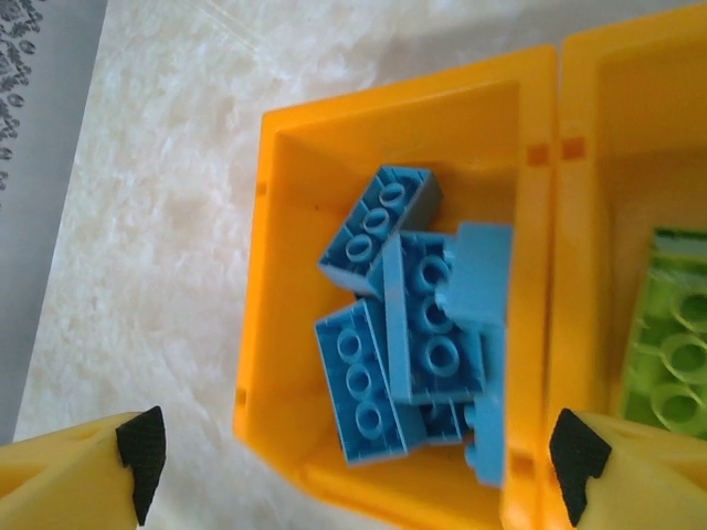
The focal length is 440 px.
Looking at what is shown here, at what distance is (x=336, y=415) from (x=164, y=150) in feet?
0.963

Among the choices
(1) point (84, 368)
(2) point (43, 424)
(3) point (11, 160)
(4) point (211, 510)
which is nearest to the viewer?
(4) point (211, 510)

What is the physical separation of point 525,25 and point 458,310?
15.9 cm

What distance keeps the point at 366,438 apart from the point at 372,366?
1.23 inches

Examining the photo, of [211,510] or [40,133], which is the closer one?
[211,510]

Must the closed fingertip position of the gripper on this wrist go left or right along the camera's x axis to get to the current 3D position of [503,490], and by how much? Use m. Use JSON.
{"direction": "right", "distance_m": 0.042}

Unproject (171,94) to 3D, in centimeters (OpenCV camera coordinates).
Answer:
(-15.9, -15.3, 37.7)

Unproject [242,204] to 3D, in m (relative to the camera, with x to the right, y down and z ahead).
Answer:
(-0.080, -0.046, 0.311)

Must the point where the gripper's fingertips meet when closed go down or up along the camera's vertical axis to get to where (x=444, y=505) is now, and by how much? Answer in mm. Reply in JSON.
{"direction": "down", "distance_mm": 54}

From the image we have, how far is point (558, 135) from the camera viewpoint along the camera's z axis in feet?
0.409

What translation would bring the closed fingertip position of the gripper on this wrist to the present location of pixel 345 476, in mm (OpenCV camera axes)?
(-4, 56, 97)

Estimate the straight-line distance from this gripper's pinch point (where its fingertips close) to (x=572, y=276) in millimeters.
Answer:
72

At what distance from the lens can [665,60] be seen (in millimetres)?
123

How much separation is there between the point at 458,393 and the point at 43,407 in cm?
47.0

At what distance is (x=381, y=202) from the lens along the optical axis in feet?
0.689

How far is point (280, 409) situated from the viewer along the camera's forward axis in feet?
0.635

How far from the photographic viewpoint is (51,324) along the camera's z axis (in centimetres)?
45.8

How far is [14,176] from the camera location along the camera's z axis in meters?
0.481

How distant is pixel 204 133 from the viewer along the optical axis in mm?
345

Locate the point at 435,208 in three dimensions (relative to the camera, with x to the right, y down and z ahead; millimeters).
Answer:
(40, -30, 213)

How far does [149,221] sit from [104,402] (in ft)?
0.548

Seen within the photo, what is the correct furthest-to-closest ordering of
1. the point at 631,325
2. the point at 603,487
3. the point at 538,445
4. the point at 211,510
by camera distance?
the point at 211,510
the point at 631,325
the point at 538,445
the point at 603,487

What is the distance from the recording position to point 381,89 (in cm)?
16.1

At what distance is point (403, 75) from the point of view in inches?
9.74

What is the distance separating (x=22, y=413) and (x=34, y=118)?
1.080 ft

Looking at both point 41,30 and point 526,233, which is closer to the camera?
point 526,233

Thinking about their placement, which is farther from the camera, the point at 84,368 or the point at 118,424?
the point at 84,368
